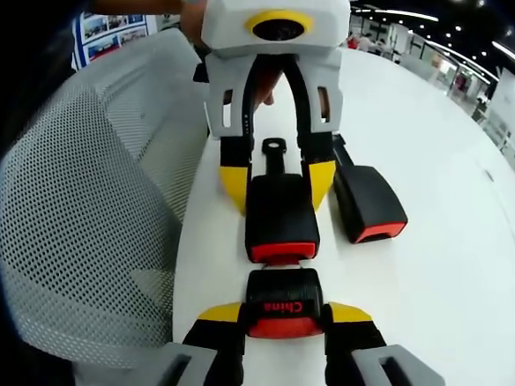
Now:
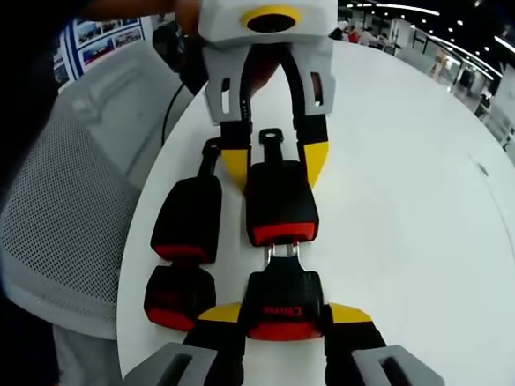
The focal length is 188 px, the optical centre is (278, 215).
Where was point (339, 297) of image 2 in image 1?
[409, 283]
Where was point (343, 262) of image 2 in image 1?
[408, 254]
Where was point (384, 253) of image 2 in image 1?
[432, 246]
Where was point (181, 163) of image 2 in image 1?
hidden
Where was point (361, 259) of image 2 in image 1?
[418, 251]
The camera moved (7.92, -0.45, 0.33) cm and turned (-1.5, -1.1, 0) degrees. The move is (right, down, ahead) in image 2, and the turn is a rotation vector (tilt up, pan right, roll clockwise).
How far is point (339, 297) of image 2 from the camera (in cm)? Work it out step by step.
Same point in image 1: (409, 283)
Lens distortion: too large to triangulate
Depth ≈ 13.6 cm
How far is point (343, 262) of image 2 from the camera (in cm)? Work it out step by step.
Same point in image 1: (408, 254)
Lens distortion: too large to triangulate
Depth ≈ 15.0 cm
